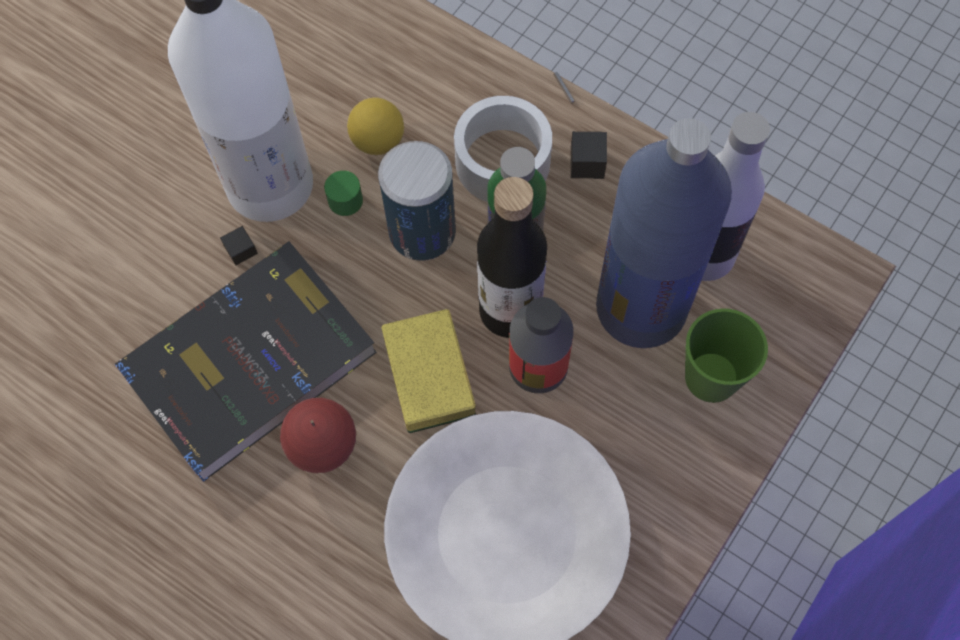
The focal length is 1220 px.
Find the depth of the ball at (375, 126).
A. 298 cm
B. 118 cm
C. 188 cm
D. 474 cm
B. 118 cm
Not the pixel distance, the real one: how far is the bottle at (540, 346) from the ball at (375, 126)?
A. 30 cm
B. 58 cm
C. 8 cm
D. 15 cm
A. 30 cm
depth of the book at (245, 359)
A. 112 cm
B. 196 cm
A. 112 cm
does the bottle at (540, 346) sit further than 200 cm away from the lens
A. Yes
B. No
B. No
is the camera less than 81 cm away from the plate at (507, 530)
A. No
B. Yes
A. No
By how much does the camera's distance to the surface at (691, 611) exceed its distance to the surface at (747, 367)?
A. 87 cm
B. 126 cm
A. 87 cm
